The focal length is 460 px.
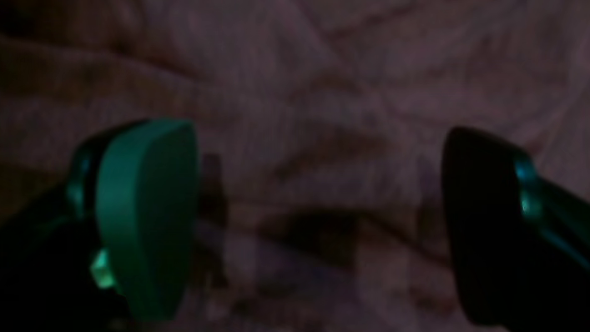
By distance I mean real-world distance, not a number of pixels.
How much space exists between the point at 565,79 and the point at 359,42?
6.6 cm

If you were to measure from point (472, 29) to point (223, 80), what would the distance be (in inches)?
3.22

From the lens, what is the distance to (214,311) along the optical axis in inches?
6.56

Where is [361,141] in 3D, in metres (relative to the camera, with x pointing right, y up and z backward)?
(0.023, 0.008, -0.155)

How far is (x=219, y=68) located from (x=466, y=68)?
81 millimetres

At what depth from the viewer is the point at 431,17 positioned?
148 mm

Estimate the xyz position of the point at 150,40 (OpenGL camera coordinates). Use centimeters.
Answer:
(-4.6, 4.0, -15.2)

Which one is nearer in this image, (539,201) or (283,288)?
(539,201)

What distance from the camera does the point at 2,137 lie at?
0.521ft

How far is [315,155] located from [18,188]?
105 millimetres

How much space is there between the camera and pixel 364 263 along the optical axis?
6.31 inches

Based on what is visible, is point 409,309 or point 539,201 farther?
point 409,309

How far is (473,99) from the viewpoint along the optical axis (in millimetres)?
150

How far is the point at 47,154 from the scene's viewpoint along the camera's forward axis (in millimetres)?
159

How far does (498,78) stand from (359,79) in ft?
0.146

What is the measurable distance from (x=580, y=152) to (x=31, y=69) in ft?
0.616

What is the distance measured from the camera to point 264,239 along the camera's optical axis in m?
0.164

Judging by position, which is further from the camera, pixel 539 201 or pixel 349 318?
pixel 349 318

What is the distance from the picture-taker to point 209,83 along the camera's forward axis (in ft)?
0.510

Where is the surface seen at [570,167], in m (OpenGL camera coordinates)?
(0.096, 0.000, -0.156)

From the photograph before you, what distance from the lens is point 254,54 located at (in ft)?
0.500
